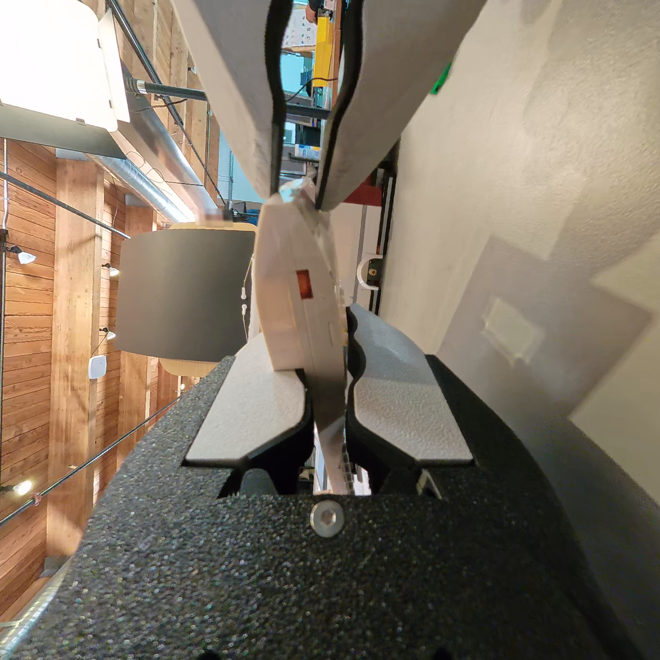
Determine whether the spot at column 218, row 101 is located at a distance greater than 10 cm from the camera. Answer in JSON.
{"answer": false}
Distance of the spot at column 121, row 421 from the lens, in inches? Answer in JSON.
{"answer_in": 166.0}
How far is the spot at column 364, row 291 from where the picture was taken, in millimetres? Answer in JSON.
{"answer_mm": 260}
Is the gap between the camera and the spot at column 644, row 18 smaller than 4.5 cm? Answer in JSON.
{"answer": false}
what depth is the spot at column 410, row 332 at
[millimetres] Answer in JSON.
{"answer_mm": 193}
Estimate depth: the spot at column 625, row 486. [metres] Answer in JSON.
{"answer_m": 0.068}
